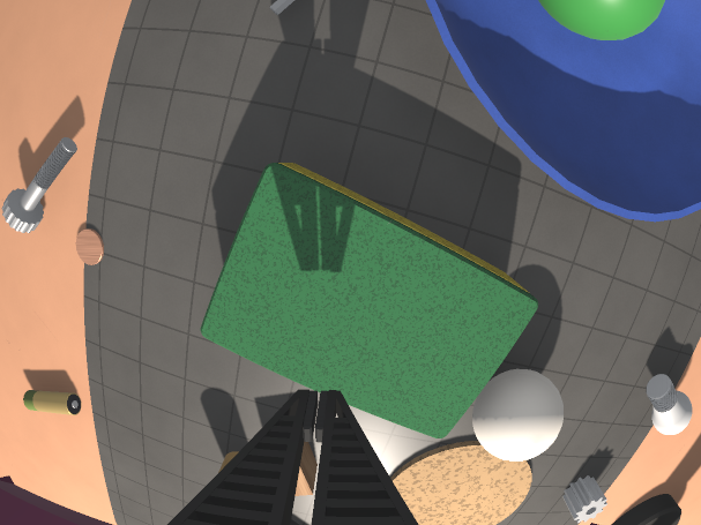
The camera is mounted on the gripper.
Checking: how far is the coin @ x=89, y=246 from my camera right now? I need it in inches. The depth of the coin @ x=89, y=246 is 6.1 inches.
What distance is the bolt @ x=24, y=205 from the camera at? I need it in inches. In this image, the depth of the bolt @ x=24, y=205 is roughly 5.4 inches.
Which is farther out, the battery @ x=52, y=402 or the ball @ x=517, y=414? For the battery @ x=52, y=402 versus the ball @ x=517, y=414, the deeper object is the battery.
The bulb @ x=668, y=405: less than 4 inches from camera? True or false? False
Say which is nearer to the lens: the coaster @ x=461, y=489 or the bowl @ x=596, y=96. Between the coaster @ x=461, y=489 and the bowl @ x=596, y=96, the one that comes first in depth is the bowl.
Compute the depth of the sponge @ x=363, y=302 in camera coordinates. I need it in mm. The sponge @ x=363, y=302 has a depth from the camera of 123 millimetres.
